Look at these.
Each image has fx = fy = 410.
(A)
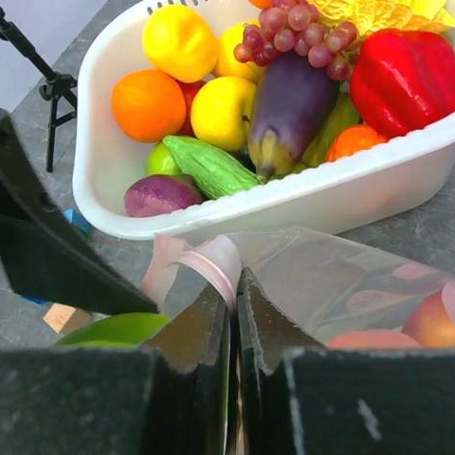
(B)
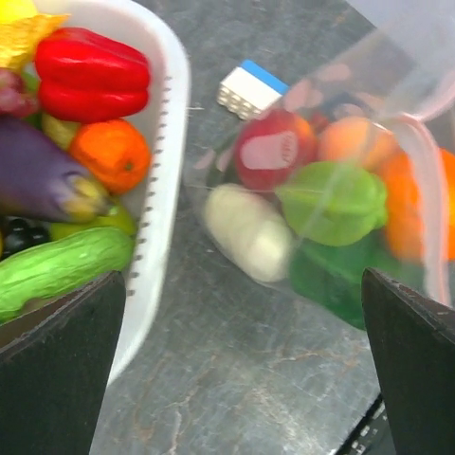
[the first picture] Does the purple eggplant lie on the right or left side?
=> right
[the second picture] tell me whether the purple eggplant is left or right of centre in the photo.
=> left
